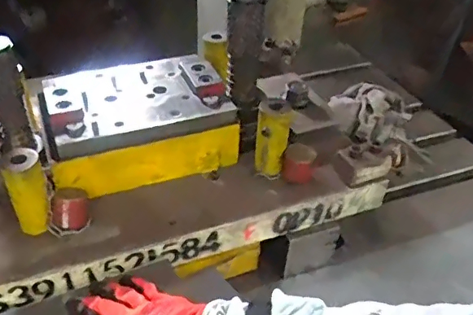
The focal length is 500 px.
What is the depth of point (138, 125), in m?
0.624
